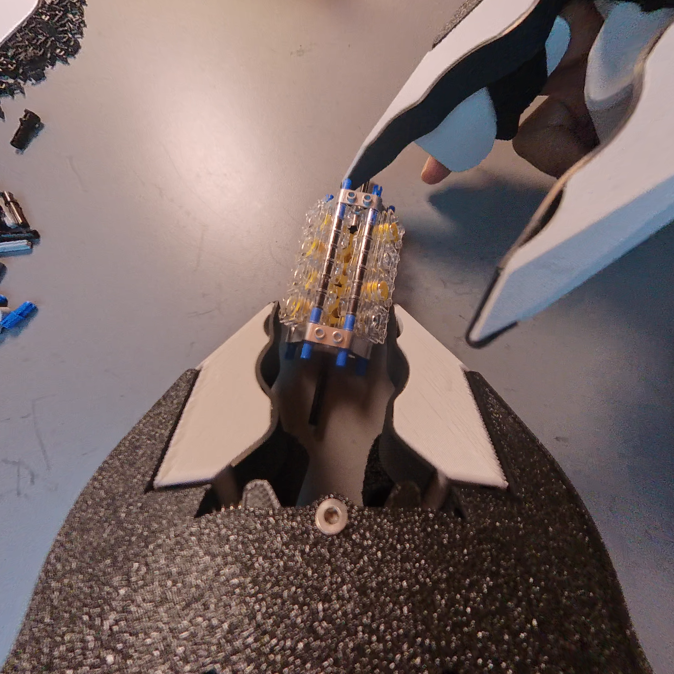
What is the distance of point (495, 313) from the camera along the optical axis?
90 millimetres

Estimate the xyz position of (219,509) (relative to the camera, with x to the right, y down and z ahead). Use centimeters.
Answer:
(-2.6, 3.9, 6.3)

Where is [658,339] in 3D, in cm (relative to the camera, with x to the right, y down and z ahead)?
(17.4, 0.1, 15.3)

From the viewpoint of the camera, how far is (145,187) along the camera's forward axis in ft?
0.559

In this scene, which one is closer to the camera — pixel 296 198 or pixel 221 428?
pixel 221 428

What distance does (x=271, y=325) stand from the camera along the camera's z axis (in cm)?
11.7

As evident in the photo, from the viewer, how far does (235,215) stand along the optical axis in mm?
168

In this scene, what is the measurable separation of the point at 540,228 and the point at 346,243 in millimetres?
81

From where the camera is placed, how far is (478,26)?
0.109 m

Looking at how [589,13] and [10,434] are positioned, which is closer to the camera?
[589,13]

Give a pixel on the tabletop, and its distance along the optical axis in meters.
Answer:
(164, 182), 0.172 meters

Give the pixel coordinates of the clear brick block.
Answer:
[344,271]

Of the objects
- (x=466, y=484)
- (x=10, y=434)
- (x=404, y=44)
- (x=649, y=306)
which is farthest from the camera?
(x=404, y=44)

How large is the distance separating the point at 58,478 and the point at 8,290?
10.5 centimetres

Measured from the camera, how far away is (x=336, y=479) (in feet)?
0.437

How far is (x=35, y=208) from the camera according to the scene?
165 mm

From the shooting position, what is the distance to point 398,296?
15.7 centimetres

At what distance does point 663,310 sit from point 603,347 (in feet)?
0.145

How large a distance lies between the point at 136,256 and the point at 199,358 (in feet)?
0.236
